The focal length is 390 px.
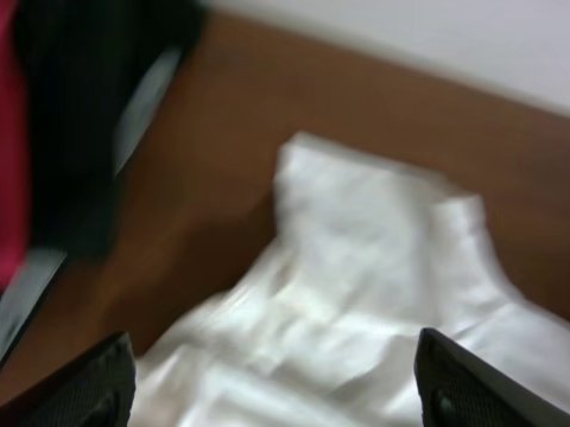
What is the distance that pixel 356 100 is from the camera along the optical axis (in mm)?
322

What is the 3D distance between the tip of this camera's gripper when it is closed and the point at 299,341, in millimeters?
165

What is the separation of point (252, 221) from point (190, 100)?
0.102 metres

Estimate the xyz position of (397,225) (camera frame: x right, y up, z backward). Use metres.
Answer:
(0.086, -0.010, -0.297)

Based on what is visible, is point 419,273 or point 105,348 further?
point 419,273

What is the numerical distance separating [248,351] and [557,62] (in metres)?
0.364

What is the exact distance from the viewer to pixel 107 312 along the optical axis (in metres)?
0.228

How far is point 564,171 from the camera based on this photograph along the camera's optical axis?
1.181 ft

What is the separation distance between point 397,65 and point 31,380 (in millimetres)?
356

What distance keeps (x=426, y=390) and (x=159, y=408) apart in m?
0.182

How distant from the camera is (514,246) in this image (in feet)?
1.050

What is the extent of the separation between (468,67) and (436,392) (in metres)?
0.363

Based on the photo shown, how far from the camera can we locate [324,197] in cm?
28.8

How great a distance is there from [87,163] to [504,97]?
1.194 ft

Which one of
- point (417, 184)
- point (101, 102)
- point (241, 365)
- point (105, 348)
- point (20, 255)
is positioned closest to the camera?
point (105, 348)

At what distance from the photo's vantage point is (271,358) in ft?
0.802

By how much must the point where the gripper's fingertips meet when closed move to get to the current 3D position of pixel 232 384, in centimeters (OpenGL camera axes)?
(-3.0, -7.1, -13.9)

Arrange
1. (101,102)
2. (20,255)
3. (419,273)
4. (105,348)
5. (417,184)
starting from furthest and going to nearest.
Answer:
(417,184) → (419,273) → (101,102) → (20,255) → (105,348)

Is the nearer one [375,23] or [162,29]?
[162,29]

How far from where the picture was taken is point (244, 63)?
30.5cm

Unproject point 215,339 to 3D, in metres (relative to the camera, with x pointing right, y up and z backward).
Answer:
(-0.043, -0.079, -0.239)

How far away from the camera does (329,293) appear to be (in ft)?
0.876

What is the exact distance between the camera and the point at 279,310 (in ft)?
0.835

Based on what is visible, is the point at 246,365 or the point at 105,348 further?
the point at 246,365

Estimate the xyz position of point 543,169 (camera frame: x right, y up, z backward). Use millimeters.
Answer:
(236, 41, -354)

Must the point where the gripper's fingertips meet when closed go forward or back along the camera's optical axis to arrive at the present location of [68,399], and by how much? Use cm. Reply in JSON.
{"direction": "back", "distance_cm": 2.9}

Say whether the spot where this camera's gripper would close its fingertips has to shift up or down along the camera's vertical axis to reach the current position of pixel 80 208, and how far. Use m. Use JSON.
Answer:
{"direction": "up", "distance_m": 0.037}
